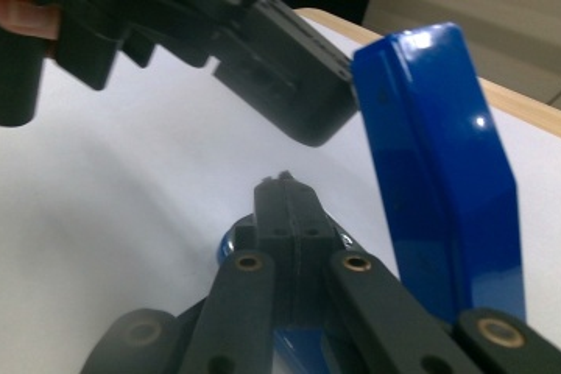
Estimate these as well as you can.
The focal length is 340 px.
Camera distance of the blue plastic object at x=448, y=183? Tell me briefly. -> Looks like 0.077 metres.
